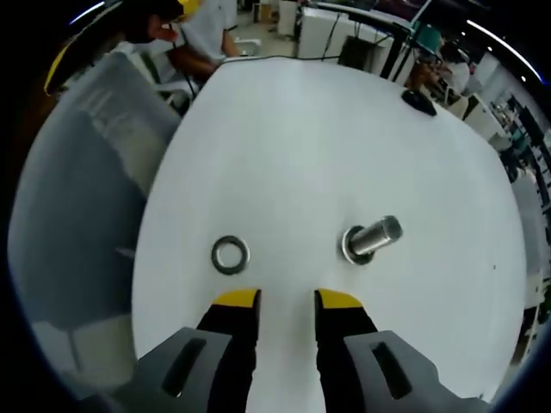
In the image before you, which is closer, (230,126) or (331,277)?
(331,277)

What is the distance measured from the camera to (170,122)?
0.209 m

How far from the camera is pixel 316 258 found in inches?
6.13

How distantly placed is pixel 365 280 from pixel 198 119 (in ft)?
0.937

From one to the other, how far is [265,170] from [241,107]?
0.120 m

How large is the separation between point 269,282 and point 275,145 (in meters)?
0.146

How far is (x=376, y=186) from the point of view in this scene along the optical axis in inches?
7.45

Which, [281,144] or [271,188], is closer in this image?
[271,188]

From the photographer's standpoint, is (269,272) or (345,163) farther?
(345,163)

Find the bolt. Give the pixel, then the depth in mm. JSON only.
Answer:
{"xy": [372, 238], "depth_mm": 113}

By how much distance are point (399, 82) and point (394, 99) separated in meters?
1.896

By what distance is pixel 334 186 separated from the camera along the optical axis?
0.185 meters

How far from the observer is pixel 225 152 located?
7.65 inches

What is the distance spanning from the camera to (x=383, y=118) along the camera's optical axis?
0.245m

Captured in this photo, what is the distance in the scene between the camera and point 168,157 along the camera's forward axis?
0.190 m

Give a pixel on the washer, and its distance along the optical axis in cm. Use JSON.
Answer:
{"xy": [231, 255], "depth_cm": 15.2}

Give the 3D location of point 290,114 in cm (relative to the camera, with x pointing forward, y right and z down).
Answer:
(22.6, 1.2, -13.1)

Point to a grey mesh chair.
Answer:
(95, 172)

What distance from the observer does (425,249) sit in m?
0.162

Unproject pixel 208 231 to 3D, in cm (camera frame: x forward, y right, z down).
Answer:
(15.9, -6.8, 1.9)
